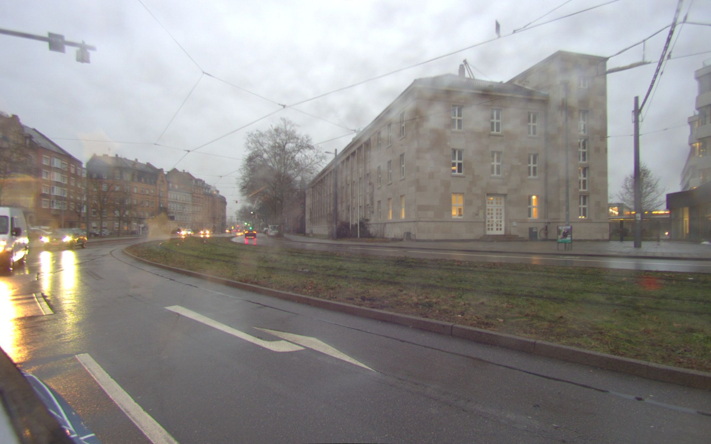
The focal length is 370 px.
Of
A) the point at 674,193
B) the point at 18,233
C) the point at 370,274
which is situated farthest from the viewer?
the point at 674,193

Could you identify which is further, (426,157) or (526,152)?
(526,152)

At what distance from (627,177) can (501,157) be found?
54967 mm

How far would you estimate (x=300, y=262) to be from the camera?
14.9 meters

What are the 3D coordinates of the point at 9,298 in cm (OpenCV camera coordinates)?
(-743, 166, 807)

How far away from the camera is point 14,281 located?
11.1m

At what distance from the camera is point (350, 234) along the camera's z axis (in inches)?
1445

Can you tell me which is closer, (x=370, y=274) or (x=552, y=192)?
(x=370, y=274)

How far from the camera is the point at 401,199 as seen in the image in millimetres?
32447

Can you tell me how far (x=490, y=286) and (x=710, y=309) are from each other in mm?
3651

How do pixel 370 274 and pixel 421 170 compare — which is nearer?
pixel 370 274

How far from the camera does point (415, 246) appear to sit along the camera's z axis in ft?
83.0

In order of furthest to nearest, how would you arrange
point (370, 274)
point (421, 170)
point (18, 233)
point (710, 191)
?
point (710, 191) > point (421, 170) > point (18, 233) > point (370, 274)

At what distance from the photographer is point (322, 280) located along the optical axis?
9.58m

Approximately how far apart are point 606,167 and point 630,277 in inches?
1055

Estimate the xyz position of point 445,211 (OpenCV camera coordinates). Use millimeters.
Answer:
(7669, -702, 29578)

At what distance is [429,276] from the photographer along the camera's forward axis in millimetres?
10448

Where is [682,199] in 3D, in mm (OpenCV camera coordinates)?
(39564, -2465, 43988)

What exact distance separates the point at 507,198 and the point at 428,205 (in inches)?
284

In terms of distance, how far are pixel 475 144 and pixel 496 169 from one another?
278 centimetres

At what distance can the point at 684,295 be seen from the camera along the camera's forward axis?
7239 mm

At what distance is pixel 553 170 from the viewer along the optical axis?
3127cm

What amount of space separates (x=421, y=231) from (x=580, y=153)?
50.9 ft
